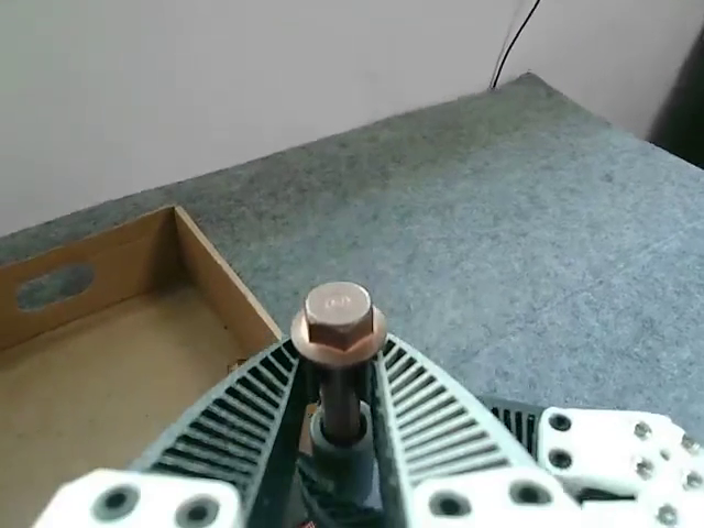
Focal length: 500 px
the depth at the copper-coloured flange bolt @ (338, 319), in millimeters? 108 millimeters.
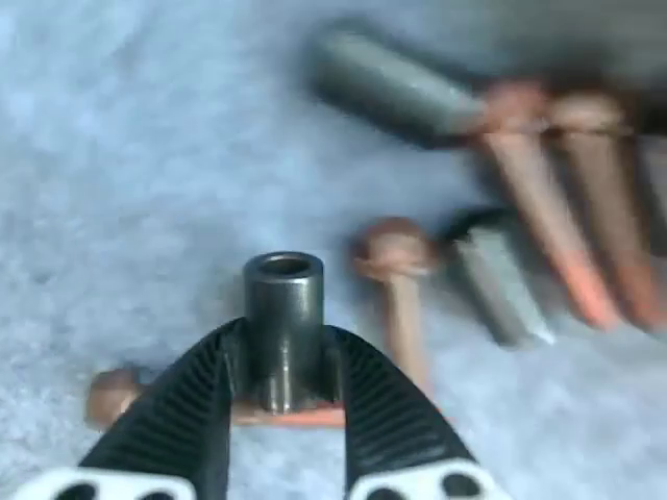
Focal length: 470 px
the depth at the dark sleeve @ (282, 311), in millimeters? 107 millimeters.
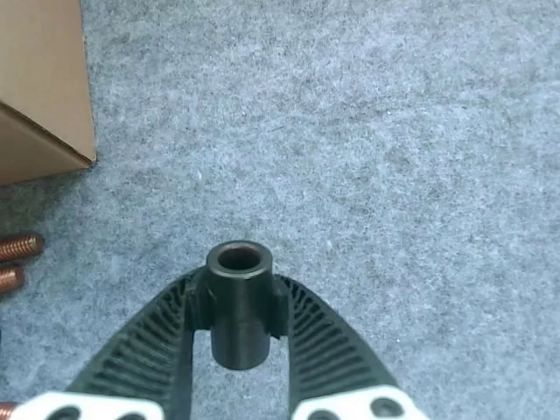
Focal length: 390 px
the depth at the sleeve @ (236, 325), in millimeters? 111 millimeters.
